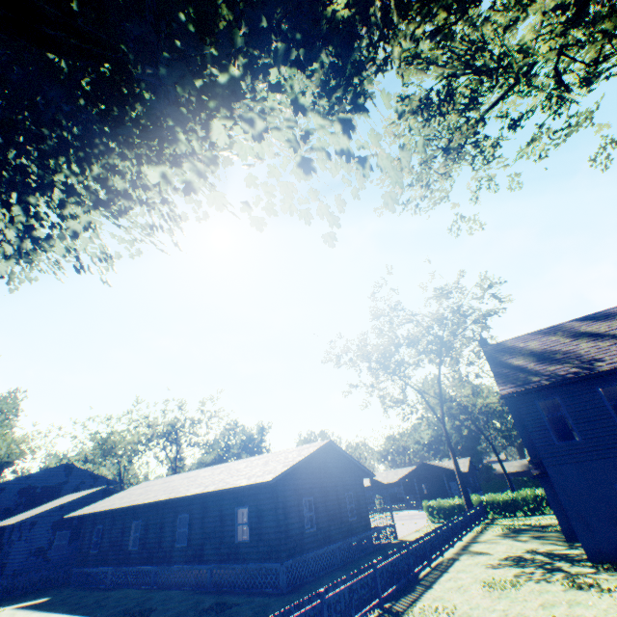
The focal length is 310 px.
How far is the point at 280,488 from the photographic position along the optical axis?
53.3ft

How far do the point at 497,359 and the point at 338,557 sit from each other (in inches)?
606

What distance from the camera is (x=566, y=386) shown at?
14977 millimetres

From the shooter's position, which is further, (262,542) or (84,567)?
(84,567)

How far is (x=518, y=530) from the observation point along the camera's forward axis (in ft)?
69.9

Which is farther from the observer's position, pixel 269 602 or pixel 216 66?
pixel 269 602

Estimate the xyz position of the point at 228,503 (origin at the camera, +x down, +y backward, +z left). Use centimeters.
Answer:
(1108, -1752, 452)

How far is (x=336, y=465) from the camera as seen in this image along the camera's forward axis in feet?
70.5

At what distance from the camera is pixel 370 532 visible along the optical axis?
21547 millimetres

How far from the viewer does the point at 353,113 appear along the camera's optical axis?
343 inches

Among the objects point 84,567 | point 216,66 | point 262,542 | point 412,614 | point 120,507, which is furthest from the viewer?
point 84,567

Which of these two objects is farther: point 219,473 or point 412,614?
point 219,473

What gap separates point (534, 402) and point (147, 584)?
80.5 ft

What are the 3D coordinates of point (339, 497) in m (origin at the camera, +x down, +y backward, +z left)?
(12.46, -20.30, -2.06)

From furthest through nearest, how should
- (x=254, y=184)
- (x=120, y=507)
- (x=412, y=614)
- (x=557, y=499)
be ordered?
(x=120, y=507), (x=557, y=499), (x=412, y=614), (x=254, y=184)

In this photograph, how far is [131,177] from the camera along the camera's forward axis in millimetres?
10031

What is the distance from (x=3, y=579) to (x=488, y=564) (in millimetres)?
31362

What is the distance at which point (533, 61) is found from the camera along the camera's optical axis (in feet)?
14.9

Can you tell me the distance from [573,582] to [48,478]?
4549 cm

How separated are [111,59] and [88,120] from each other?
3.23 metres

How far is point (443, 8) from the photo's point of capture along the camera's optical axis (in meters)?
7.52

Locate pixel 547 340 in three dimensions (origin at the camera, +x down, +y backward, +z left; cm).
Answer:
(199, -1900, -1470)

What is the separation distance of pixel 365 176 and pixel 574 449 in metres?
15.5
